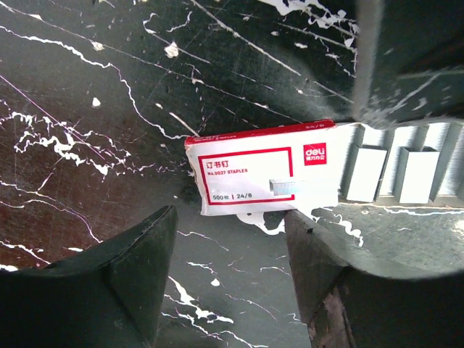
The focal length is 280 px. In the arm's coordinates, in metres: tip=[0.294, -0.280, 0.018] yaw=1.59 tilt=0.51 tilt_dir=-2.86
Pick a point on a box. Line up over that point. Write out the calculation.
Box: at (271, 170)
Going straight down, the gripper lands at: (229, 213)
Gap right in the image ≈ 0.020 m
Gap up in the image ≈ 0.028 m
Image right, in the arm's axes = (cos(yaw), sin(yaw)) = (cos(1.59), sin(1.59)) = (-0.019, 1.000)
Image up, in the arm's axes = (-sin(yaw), cos(yaw)) = (-1.000, -0.019)
Move = gap right * image right + gap up * image up = 0.020 * (-0.019, 1.000) + 0.028 * (-1.000, -0.019) = (-0.028, 0.019) m
Target = tip + move = (0.294, -0.280) + (-0.028, 0.019) = (0.266, -0.261) m
Length of the move = sqrt((-0.028)^2 + 0.019^2) = 0.034 m
Lined up already (within 0.02 m)? 0.034 >= 0.02, so no
